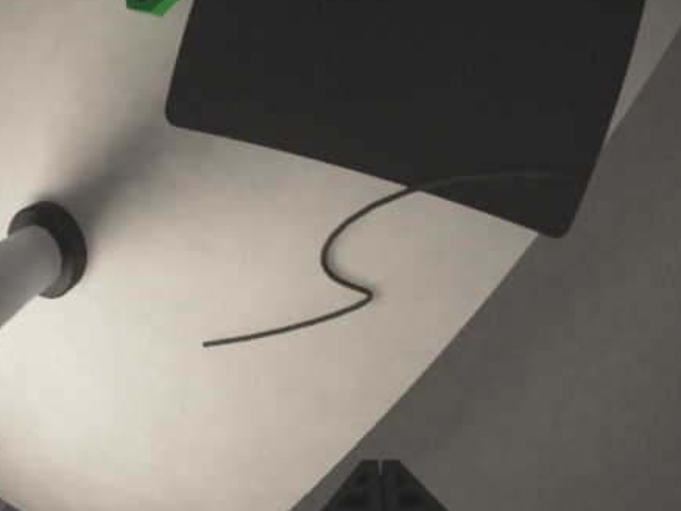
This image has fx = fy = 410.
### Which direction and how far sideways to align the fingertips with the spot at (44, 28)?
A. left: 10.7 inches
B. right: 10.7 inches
A

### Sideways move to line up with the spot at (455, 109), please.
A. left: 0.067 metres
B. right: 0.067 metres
B

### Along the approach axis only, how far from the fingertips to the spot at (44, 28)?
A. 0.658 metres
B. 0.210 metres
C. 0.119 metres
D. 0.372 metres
B

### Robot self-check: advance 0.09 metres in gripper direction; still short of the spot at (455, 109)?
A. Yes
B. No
A

